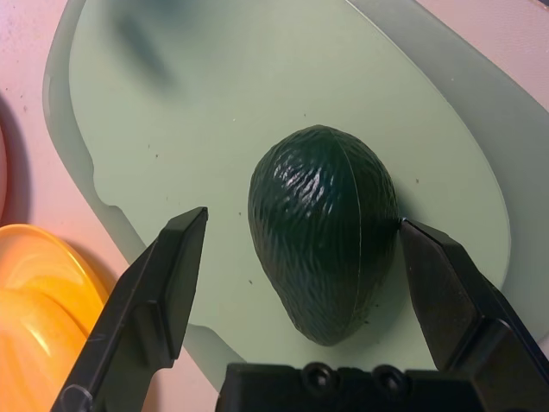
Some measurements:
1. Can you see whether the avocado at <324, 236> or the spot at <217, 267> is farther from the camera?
The spot at <217, 267> is farther.
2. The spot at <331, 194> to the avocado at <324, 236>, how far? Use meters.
Around 0.014 m, point to point.
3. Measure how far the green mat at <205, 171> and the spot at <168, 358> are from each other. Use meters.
Around 0.143 m.
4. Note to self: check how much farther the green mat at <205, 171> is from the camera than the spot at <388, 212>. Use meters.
0.092 m, approximately.
